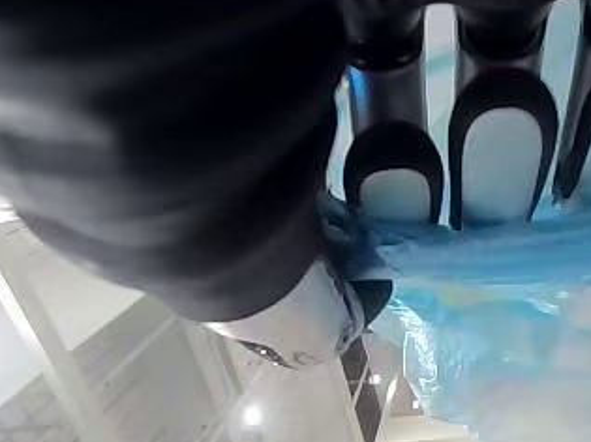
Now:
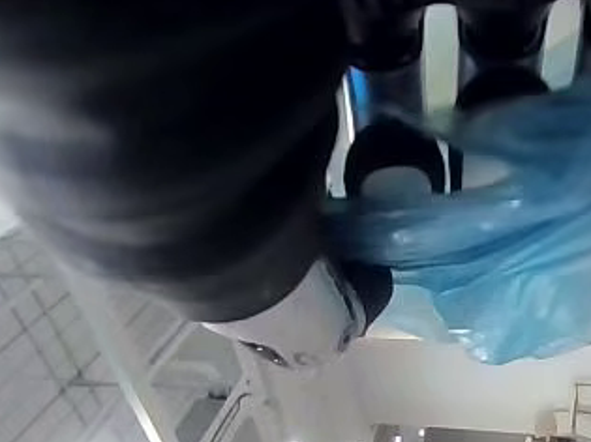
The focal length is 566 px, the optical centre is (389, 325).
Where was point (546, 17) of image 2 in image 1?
on the gripper
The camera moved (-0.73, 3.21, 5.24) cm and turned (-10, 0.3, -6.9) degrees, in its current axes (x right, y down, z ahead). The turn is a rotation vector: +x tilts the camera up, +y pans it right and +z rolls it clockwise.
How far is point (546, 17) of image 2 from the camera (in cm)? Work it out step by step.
In image 1: it moves with the camera, so can't triangulate
Depth by eye ≈ 7.5 cm
